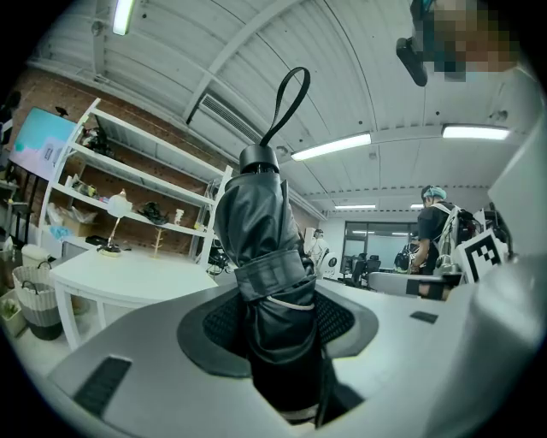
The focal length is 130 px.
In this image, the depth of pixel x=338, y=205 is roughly 152.9 in.
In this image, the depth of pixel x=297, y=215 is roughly 166.9 in.
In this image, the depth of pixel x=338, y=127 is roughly 62.4 in.
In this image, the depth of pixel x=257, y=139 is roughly 75.5 in.
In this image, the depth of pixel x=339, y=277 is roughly 124.7 in.
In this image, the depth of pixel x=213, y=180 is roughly 76.2 in.
